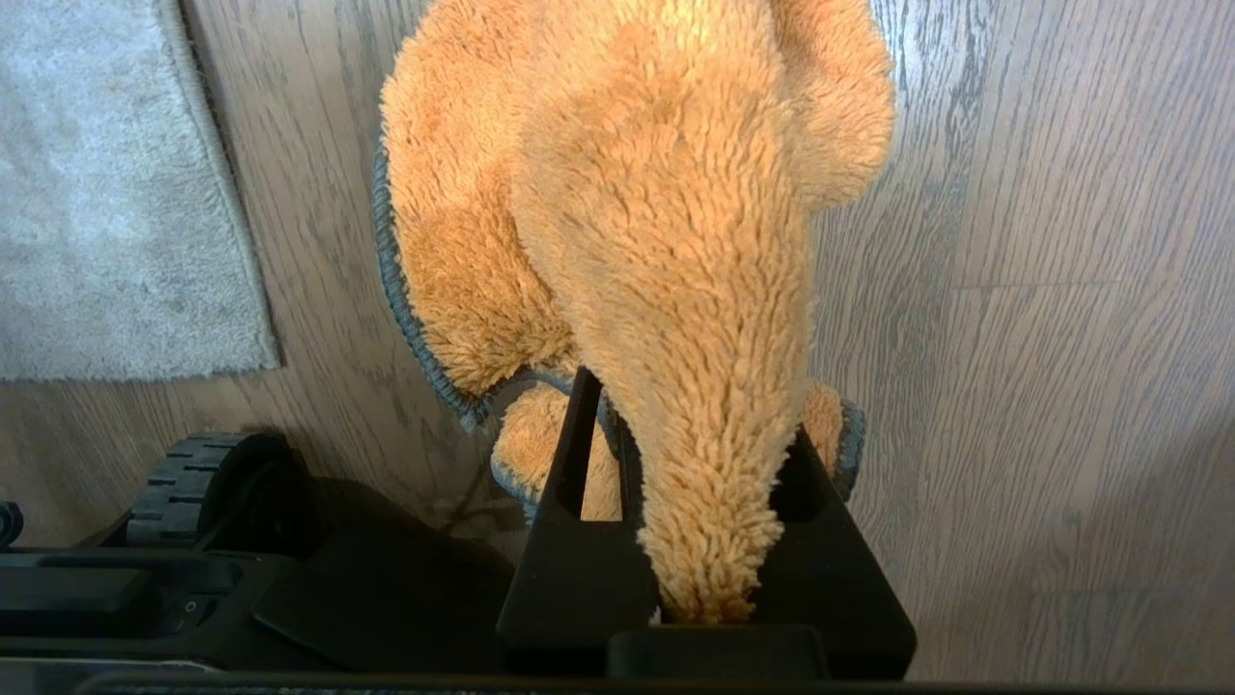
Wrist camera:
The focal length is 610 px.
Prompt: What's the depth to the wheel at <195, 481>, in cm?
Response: The camera is 43.4 cm from the wheel at <195, 481>.

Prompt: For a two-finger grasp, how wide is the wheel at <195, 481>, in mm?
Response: Best guess: 63 mm.

